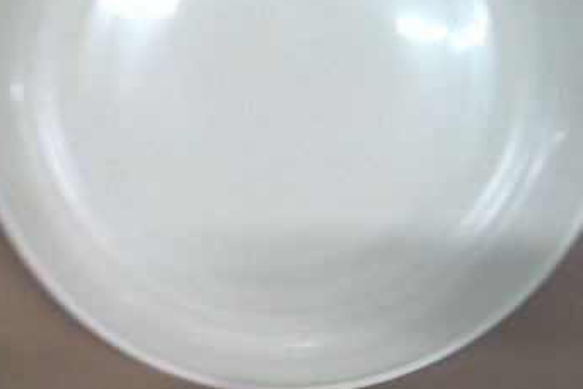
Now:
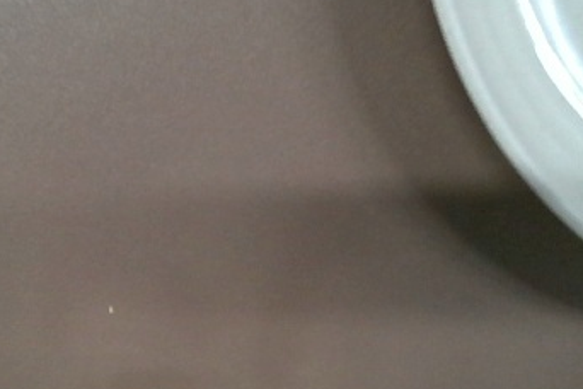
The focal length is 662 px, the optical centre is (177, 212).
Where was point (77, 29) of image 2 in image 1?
out of view
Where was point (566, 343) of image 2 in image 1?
[99, 364]
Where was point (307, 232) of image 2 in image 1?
out of view
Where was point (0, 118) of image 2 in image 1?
out of view
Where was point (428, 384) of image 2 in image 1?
[13, 382]
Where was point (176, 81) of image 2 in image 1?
out of view
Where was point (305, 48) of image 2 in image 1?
out of view
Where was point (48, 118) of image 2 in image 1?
out of view
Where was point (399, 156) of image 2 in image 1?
out of view
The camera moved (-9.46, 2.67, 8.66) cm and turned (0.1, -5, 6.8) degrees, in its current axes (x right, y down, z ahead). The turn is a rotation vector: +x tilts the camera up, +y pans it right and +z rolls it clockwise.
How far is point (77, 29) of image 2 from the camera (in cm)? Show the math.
Match in image 1: out of view, so can't triangulate
Estimated depth: about 15.6 cm
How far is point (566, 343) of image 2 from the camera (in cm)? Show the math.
Match in image 1: (99, 364)
Lens distortion: small
Corrected for the turn = (99, 364) rotated by (-0.1, 5, -6.8) degrees = (175, 369)
Shift in x = 175 - 566 = -391 px
Pixels from centre = 175 - 177 = -2 px
Depth = (focal length * move right - pixels from centre * move ahead) / shift = (662 * (-9.46) - (-2) * 8.66) / (-391) = (-6262.52 - (-17.32)) / (-391) = -6245.2 / (-391) = 16.0 cm
